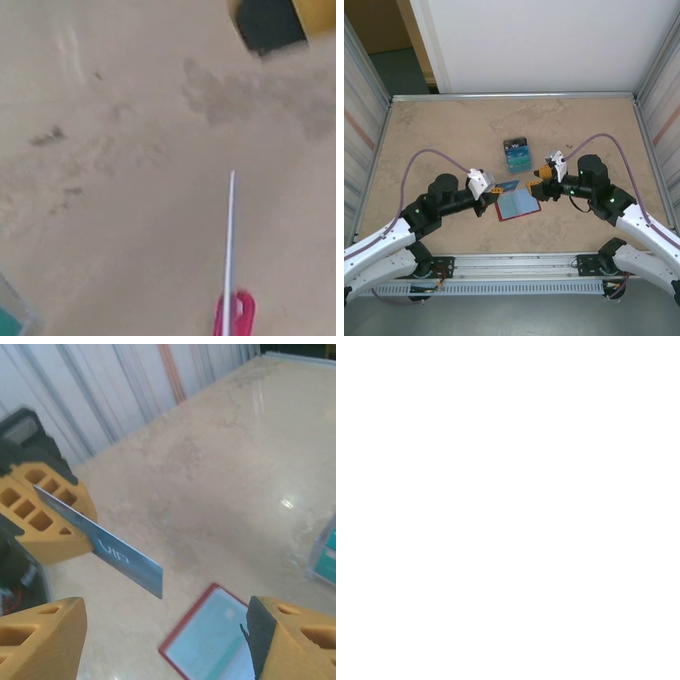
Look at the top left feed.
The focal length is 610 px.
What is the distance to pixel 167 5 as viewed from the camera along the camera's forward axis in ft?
2.31

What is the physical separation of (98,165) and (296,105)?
0.604ft

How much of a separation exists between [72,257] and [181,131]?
0.16 metres

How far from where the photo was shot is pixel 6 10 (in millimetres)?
705

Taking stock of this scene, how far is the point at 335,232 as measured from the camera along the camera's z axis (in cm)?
41.2

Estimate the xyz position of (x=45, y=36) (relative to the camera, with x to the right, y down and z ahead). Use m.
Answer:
(-0.124, -0.134, 0.655)

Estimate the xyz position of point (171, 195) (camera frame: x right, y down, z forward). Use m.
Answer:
(0.004, 0.021, 0.451)

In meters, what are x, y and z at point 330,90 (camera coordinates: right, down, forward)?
(0.149, -0.070, 0.552)

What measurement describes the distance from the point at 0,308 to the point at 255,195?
0.20 metres

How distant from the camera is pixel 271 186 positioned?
1.488 ft

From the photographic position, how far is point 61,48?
2.077 feet

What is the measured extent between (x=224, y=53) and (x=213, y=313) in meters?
0.32

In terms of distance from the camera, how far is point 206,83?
57.0cm

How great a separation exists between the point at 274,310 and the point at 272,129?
0.625ft

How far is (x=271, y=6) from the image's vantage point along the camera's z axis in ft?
0.53

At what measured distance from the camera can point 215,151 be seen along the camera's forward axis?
49.0 centimetres

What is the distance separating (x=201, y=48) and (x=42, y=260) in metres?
0.30

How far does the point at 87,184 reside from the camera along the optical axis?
46.5cm
